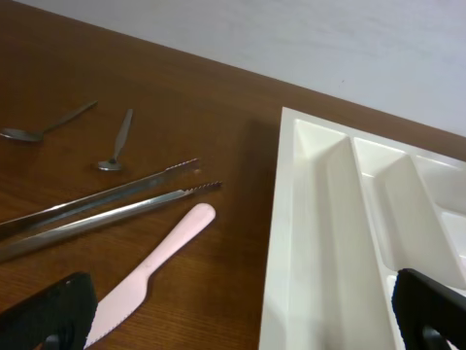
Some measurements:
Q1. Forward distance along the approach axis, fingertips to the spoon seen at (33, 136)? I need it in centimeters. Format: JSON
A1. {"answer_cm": 24.0}

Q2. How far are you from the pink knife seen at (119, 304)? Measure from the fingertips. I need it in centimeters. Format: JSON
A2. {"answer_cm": 16.4}

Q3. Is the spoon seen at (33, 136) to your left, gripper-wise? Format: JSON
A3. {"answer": true}

